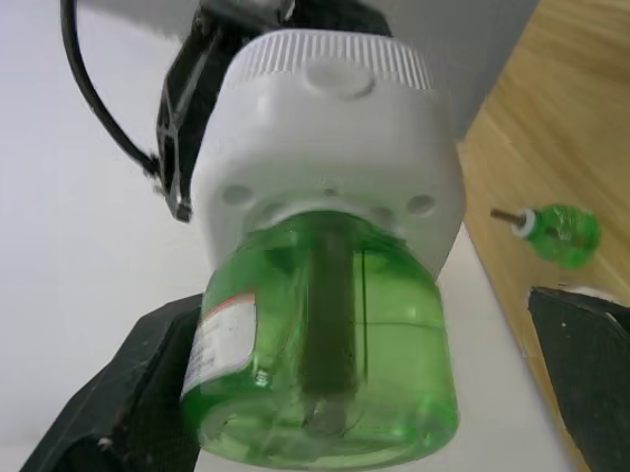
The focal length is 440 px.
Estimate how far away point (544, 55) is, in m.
0.440
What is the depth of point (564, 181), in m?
0.356
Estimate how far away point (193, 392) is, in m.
0.064
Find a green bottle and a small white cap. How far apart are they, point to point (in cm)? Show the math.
Green bottle: pixel (563, 233), depth ≈ 30.4 cm
Small white cap: pixel (524, 231), depth ≈ 31.0 cm
Gap in the image plane ≈ 2.5 cm
Depth gap = 31.0 - 30.4 = 0.6 cm
Total distance = √(gap in the image plane² + depth gap²) = √(2.5² + 0.6²) = 2.6 cm
